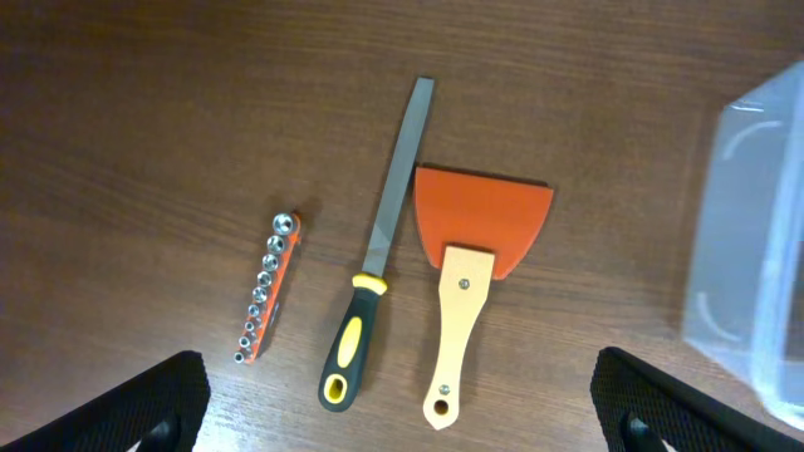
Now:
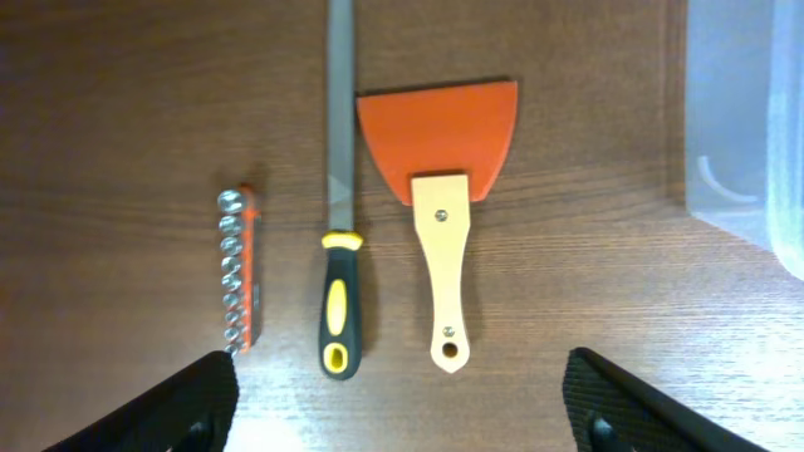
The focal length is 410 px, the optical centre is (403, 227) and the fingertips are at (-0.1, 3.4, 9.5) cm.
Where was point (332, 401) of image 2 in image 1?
[315, 431]
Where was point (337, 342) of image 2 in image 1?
[340, 374]
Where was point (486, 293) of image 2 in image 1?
[485, 363]
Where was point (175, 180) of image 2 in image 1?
[234, 192]
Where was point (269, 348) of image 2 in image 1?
[271, 365]
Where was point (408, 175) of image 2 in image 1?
[444, 242]
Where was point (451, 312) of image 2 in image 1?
[451, 372]
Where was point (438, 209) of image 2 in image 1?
[462, 278]
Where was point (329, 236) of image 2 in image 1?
[360, 277]
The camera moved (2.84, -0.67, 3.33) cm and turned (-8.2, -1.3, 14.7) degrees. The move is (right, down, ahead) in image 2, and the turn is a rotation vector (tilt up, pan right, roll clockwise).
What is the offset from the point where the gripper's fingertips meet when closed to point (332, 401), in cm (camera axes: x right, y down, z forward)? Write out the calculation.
Same point in image 1: (315, 431)
Lens distortion: small
Without the rotation = (315, 431) rotated by (8.2, 1.3, -14.7) degrees = (373, 375)
Disparity in x = 373 − 332 = 41 px
Pixels from centre = 373 − 403 = -30 px
Depth = (focal length × move right − pixels from centre × move ahead) / disparity = (410 × 2.84 − (-30) × 3.33) / 41 = (1164.4 − (-99.9)) / 41 = 1264.3 / 41 = 30.8 cm
Right of the camera = (x − centre x) × depth / focal length = (332 − 403) × 30.8 / 410 = -5.3 cm
Down from the camera = (y − centre y) × depth / focal length = (401 − 227) × 30.8 / 410 = 13.1 cm
Offset = (right, down, depth) − fingertips = (-5.3, 13.1, 30.8) − (-0.1, 3.4, 9.5) = (-5.2, 9.7, 21.3) cm
Between the fingers? no
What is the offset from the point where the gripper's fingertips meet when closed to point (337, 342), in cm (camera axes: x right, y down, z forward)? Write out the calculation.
Same point in image 1: (340, 374)
Lens distortion: small
Without the rotation = (340, 374) rotated by (8.2, 1.3, -14.7) degrees = (382, 320)
Disparity in x = 382 − 337 = 45 px
Pixels from centre = 382 − 403 = -21 px
Depth = (focal length × move right − pixels from centre × move ahead) / disparity = (410 × 2.84 − (-21) × 3.33) / 45 = (1164.4 − (-69.93)) / 45 = 1234.33 / 45 = 27.4 cm
Right of the camera = (x − centre x) × depth / focal length = (337 − 403) × 27.4 / 410 = -4.4 cm
Down from the camera = (y − centre y) × depth / focal length = (342 − 227) × 27.4 / 410 = 7.7 cm
Offset = (right, down, depth) − fingertips = (-4.4, 7.7, 27.4) − (-0.1, 3.4, 9.5) = (-4.3, 4.3, 17.9) cm
Between the fingers? no
